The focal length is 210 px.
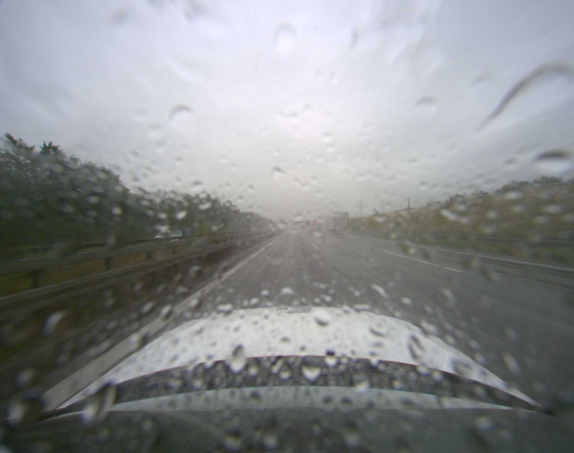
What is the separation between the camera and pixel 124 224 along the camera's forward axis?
37620 millimetres

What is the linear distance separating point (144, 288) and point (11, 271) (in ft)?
8.67

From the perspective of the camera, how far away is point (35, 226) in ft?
79.5

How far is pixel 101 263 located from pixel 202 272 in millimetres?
2825

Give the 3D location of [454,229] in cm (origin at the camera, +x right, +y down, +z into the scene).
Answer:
(1617, 46, 2122)

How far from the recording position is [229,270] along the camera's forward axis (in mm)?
7665

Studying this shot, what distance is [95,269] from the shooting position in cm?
524

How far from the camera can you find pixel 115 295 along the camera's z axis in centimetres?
479

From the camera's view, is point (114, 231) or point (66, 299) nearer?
point (66, 299)

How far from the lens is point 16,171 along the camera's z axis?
26.7 meters

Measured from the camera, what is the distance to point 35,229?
78.3 feet

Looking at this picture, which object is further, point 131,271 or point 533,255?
point 533,255

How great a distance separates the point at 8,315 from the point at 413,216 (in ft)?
130

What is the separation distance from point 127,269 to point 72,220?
35640 millimetres

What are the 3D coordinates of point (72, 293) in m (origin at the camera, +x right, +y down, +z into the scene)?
(-3.73, 1.16, 3.66)

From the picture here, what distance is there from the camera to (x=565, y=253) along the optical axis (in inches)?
387

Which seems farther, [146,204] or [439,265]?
[146,204]

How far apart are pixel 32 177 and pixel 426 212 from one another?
5342 centimetres

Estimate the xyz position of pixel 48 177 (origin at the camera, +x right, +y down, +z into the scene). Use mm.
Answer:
(-30964, -6067, 27459)

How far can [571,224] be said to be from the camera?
1279cm

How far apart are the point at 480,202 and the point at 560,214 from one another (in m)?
10.9

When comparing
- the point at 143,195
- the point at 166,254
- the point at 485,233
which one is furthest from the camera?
the point at 143,195

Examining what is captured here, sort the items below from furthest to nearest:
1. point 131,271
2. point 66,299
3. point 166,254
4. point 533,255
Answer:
point 533,255 → point 166,254 → point 131,271 → point 66,299
